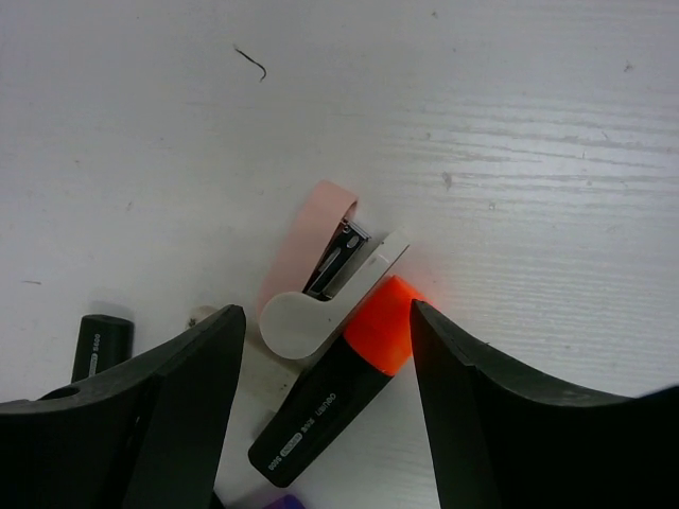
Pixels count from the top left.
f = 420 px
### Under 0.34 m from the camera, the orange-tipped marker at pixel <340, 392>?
yes

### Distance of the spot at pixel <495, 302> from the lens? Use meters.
approx. 0.171 m

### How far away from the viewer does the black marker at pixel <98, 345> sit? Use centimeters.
approx. 18.8 cm

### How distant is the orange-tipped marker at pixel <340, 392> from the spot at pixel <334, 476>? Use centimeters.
approx. 4.9 cm

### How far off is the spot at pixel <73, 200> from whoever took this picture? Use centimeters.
approx. 19.9 cm

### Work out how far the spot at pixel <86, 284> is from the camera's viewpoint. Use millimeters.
approx. 201 mm

